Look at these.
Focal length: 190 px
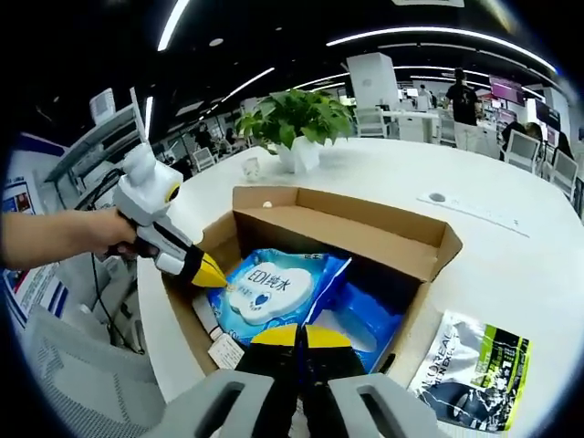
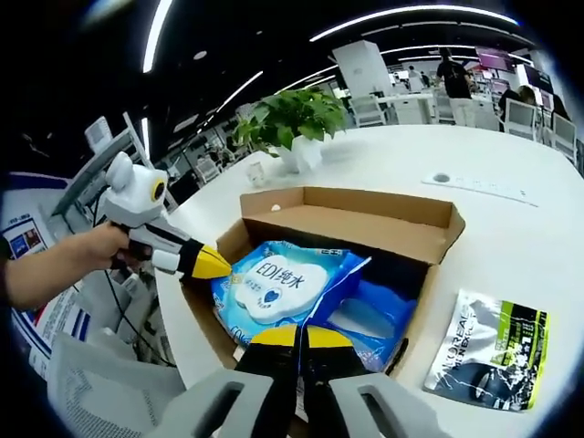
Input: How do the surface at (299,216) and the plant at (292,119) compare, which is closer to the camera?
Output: the surface at (299,216)
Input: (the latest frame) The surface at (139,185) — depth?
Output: 5.7 inches
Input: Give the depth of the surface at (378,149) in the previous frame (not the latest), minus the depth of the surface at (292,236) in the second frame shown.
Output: 19.2 inches
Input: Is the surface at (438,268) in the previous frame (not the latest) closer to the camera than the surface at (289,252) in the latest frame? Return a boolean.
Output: true
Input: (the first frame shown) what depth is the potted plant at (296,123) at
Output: 20.0 inches
